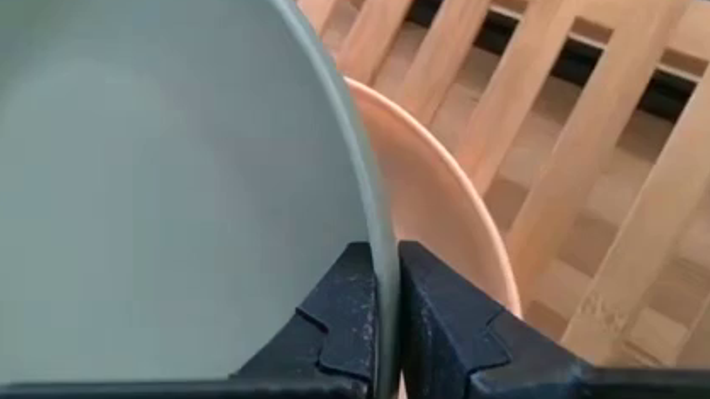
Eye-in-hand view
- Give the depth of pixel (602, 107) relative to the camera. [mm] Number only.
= 167
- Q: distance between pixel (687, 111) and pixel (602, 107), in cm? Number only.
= 2
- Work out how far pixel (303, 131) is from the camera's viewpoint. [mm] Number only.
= 121
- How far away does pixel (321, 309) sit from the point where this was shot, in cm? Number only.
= 8
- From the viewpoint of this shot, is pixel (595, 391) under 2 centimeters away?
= no
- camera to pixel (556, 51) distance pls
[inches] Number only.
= 7
